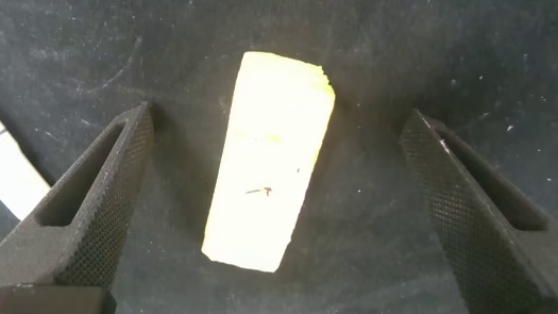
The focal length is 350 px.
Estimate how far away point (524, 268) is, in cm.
6.9
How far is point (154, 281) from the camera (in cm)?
16.4
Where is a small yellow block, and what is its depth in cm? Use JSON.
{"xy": [283, 97], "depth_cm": 8.7}
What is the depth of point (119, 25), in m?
0.112
